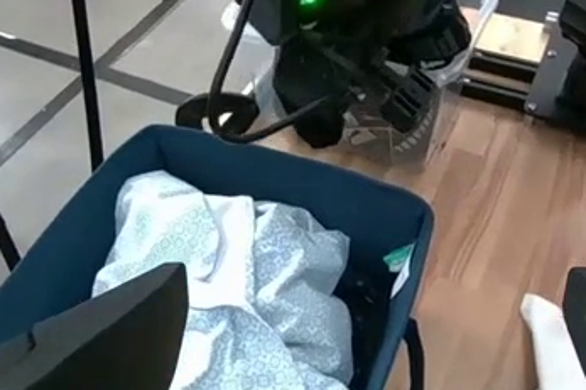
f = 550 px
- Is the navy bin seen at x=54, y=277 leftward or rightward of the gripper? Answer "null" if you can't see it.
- left
